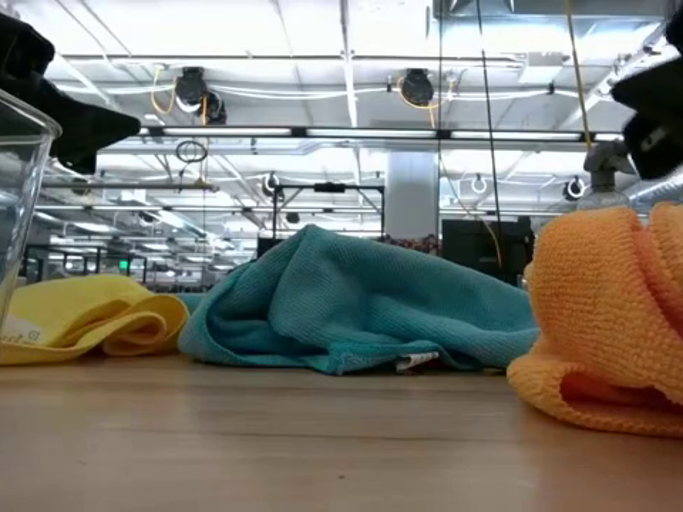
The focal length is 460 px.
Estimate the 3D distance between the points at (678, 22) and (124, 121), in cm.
46.0
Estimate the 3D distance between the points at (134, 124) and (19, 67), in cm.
10.7
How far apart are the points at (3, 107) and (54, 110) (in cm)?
3.6
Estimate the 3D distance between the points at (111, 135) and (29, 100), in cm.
6.0
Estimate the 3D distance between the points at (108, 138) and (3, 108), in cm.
7.3
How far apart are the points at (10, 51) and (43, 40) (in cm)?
4.0
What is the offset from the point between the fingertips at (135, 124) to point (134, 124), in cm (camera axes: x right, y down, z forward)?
0.1, 0.1, -0.5
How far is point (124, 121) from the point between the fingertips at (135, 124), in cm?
1.0
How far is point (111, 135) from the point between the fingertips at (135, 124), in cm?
2.2
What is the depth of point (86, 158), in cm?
48.1
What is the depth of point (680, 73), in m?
0.32
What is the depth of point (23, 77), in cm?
40.0
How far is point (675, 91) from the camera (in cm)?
31.5
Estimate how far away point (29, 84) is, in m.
0.36
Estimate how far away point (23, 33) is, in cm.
38.2
